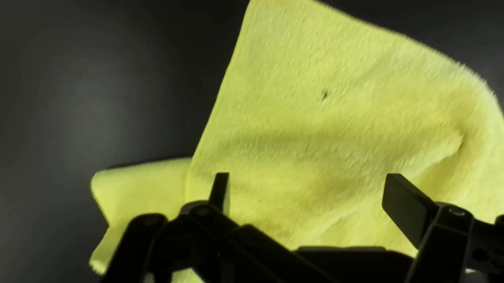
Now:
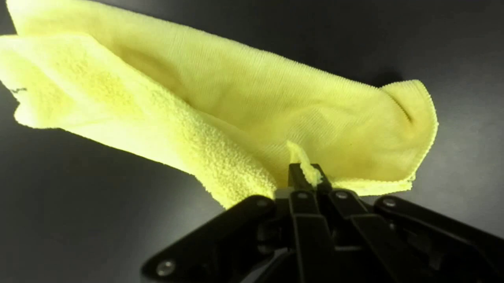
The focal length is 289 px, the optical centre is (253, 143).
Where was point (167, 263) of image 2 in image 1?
on the gripper
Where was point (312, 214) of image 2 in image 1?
on the gripper
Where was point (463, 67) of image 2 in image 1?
out of view
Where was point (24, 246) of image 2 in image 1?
out of view
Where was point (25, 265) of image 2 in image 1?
out of view
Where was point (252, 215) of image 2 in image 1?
on the gripper
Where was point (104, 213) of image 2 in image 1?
out of view
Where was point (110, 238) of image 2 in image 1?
out of view
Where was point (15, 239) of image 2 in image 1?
out of view
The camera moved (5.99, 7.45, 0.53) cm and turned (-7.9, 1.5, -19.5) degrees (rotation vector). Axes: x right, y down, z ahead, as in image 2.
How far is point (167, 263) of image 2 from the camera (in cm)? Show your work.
In image 1: it moves with the camera, so can't triangulate
Depth: about 8.7 cm
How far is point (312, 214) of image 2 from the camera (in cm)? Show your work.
In image 1: it moves with the camera, so can't triangulate
Depth: about 10.6 cm
